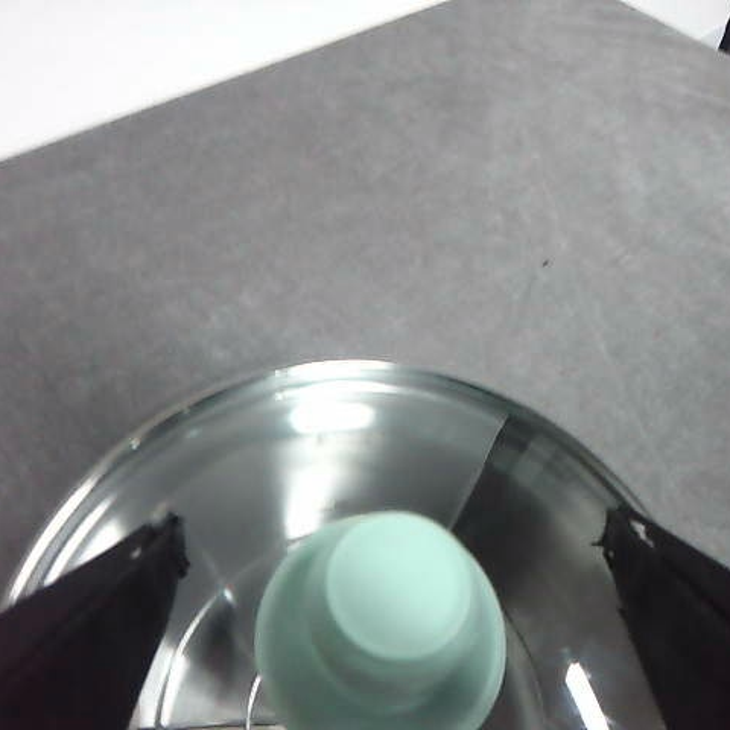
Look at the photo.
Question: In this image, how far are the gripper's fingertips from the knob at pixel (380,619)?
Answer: 1.5 centimeters.

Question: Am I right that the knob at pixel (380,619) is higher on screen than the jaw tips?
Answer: No.

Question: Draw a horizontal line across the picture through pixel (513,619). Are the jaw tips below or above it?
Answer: Above.

